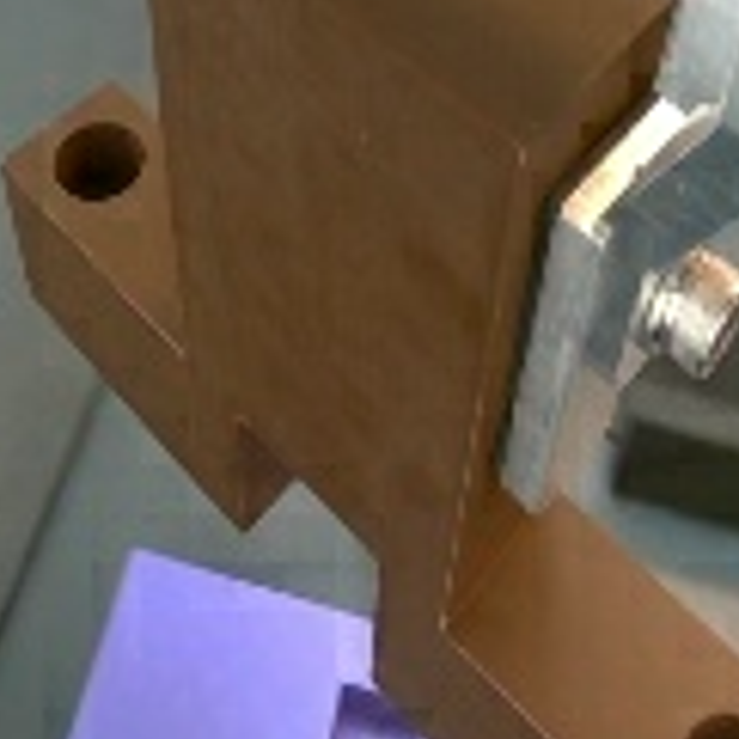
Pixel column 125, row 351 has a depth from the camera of 0.207 m.
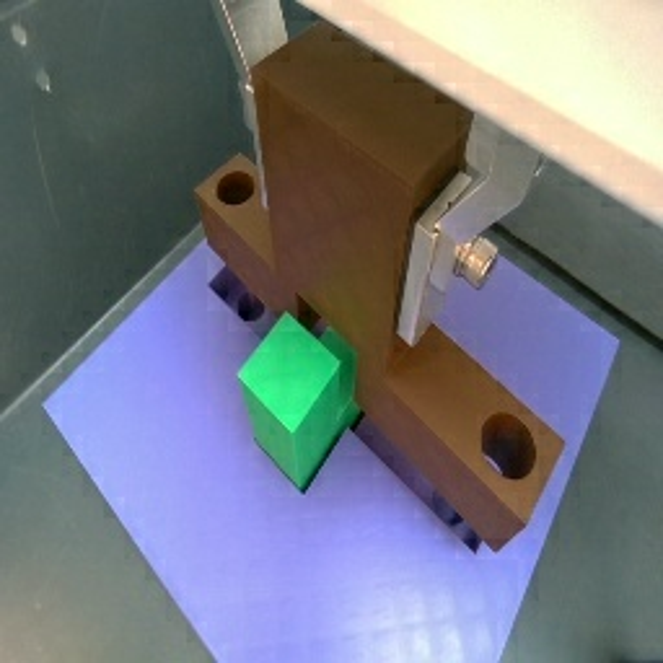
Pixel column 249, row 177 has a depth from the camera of 0.212 m.
